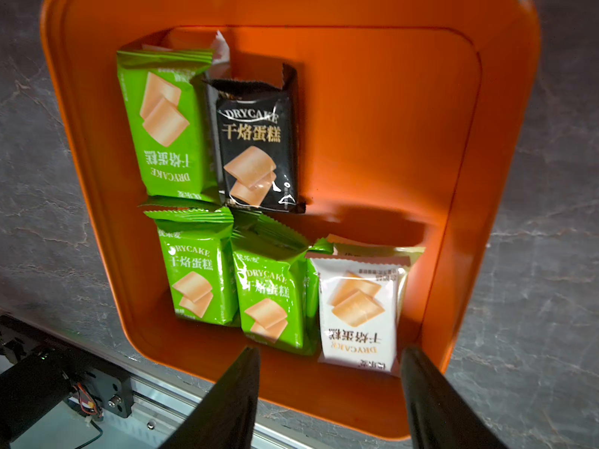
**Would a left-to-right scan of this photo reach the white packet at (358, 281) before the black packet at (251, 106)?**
no

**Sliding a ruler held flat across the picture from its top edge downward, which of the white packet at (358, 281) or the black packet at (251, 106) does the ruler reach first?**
the black packet

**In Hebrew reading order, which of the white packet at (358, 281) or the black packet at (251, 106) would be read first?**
the white packet

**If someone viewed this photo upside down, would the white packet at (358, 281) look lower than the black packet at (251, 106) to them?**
no

